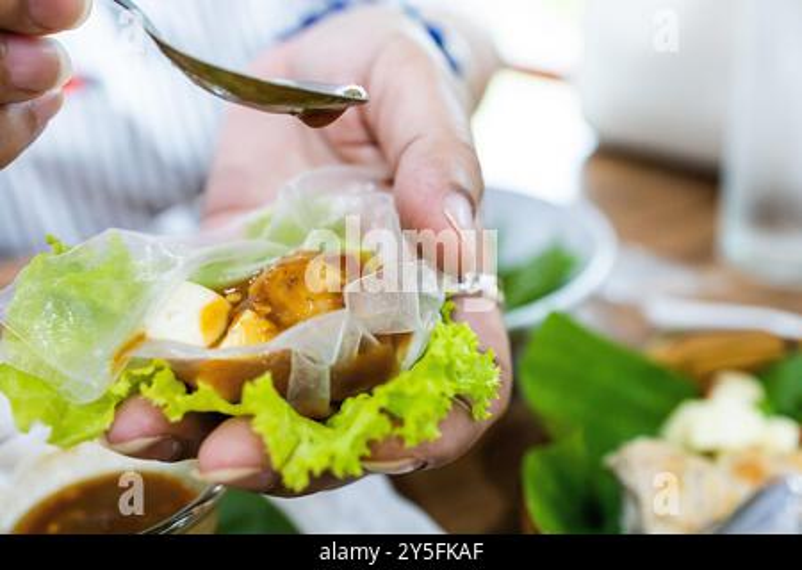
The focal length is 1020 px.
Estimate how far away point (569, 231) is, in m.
0.56
